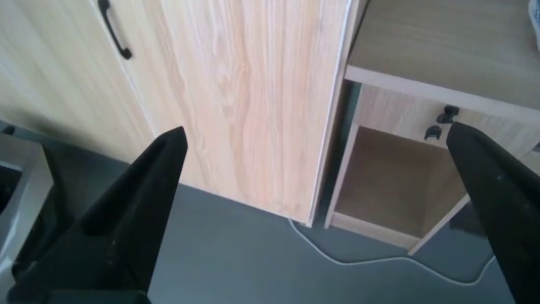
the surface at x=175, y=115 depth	769 millimeters
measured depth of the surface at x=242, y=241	1060 millimeters
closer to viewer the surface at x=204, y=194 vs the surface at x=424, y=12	the surface at x=424, y=12
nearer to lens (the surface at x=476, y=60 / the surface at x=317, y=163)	the surface at x=476, y=60
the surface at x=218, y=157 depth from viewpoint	855 millimeters
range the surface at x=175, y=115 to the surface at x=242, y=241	481 millimeters
